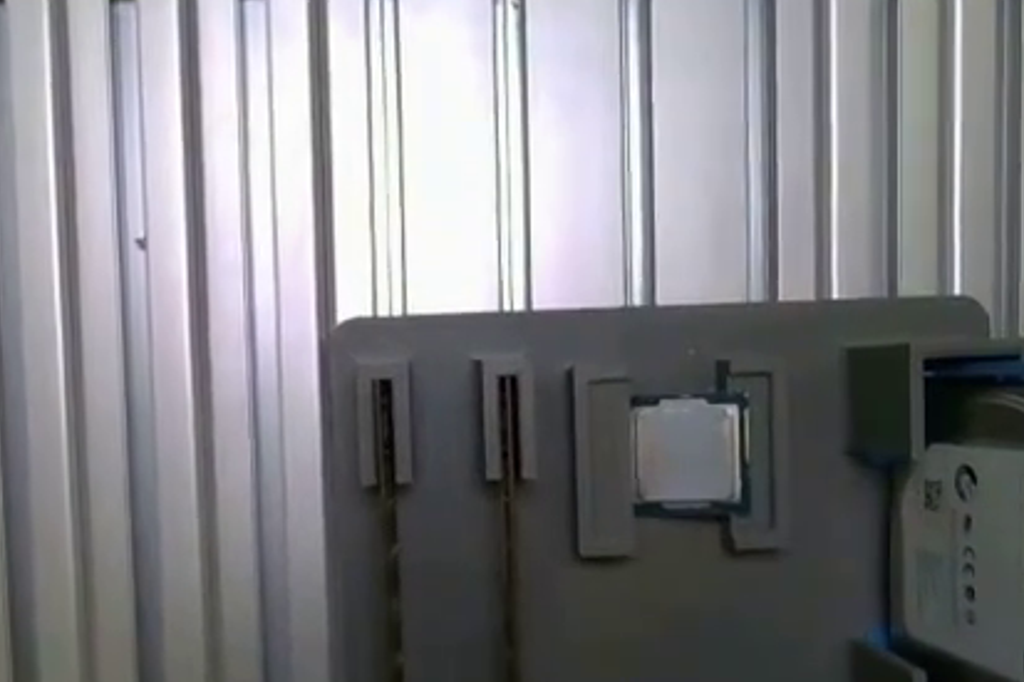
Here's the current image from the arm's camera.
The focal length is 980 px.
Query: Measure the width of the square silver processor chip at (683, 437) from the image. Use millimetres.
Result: That'd be about 31 millimetres.
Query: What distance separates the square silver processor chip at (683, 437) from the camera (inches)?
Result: It's roughly 11.6 inches from the lens.
